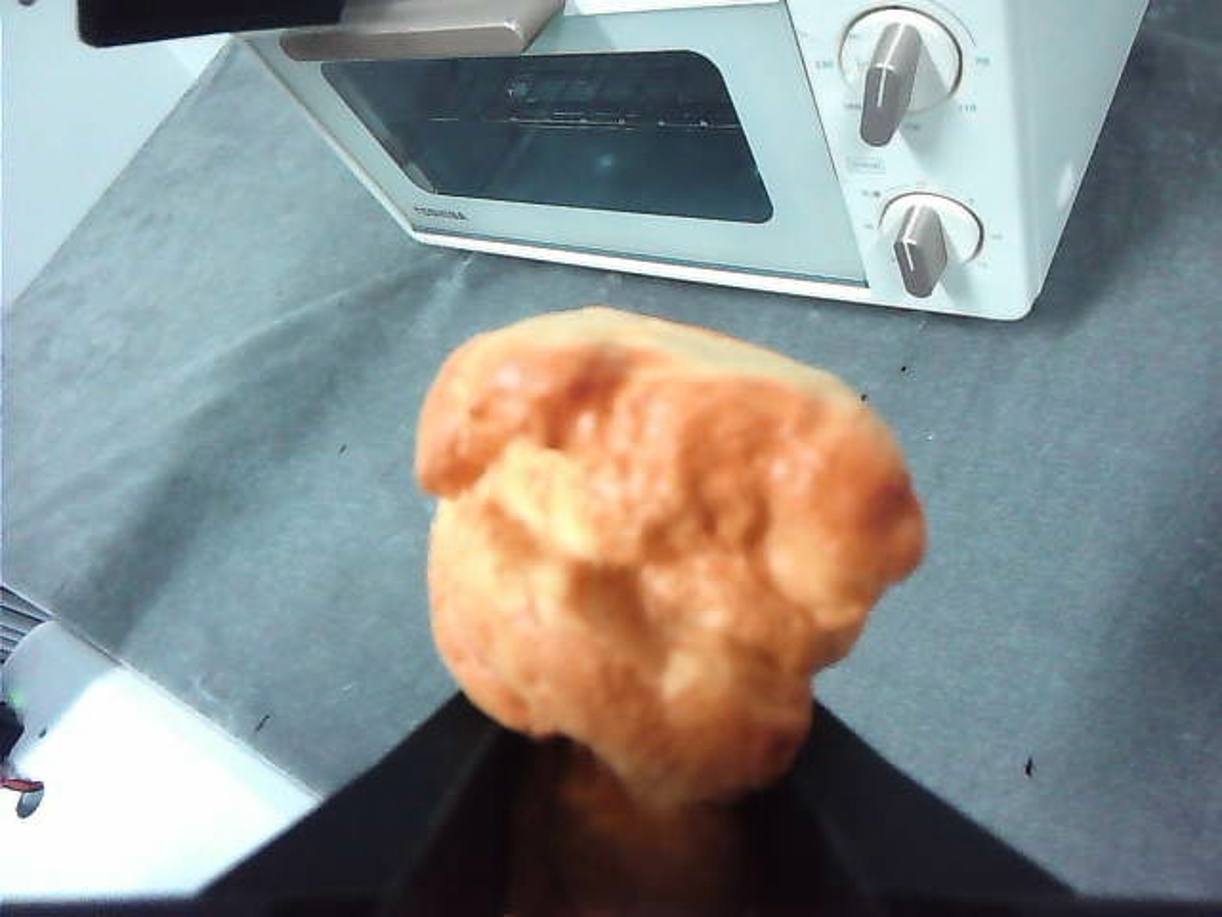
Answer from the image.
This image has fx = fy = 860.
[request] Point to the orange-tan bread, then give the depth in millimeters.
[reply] (659, 543), 78 mm
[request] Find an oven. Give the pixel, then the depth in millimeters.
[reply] (762, 117), 311 mm
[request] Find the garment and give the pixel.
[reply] I can't find the garment in this picture.
